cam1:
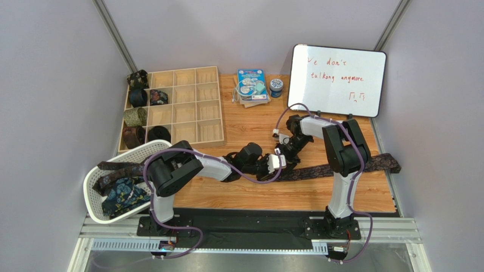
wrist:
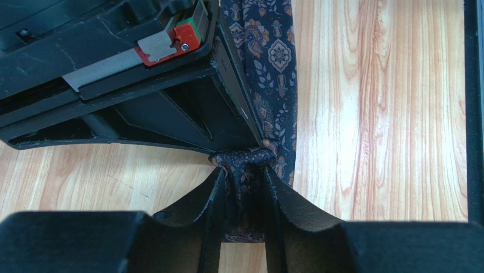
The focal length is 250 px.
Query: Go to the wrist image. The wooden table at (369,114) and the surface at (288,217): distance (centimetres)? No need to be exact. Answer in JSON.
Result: {"result_cm": 12}
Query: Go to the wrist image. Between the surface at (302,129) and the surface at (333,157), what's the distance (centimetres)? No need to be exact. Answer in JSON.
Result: {"result_cm": 3}
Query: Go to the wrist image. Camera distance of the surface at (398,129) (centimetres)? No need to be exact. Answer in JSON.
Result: {"result_cm": 16}
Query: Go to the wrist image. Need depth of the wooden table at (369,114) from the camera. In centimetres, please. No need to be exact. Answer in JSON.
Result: {"result_cm": 16}
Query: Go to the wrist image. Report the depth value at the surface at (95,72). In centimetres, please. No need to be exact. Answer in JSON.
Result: {"result_cm": 8}
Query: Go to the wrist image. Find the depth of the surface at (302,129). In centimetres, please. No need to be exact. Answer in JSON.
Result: {"result_cm": 16}
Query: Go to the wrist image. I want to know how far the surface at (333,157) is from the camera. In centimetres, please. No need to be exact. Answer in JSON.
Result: {"result_cm": 16}
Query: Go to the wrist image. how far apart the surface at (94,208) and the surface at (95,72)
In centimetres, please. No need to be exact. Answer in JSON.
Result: {"result_cm": 12}
